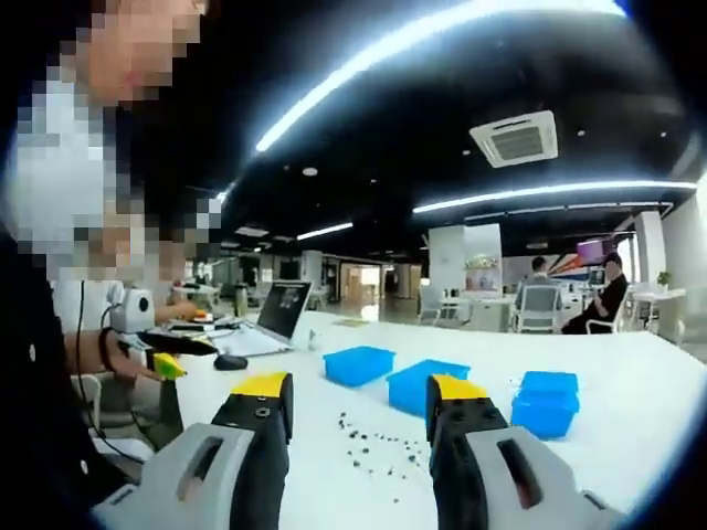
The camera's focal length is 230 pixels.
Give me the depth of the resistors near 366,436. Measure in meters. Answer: Looks like 0.287 meters.
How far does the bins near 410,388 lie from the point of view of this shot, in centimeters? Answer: Roughly 37.5 centimeters.
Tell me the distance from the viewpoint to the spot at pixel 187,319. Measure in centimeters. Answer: Maybe 104.1 centimeters.
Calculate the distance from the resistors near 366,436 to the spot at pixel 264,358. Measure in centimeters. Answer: approx 46.2 centimeters
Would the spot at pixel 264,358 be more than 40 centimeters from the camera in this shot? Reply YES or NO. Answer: YES
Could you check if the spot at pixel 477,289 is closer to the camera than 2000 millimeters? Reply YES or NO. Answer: NO
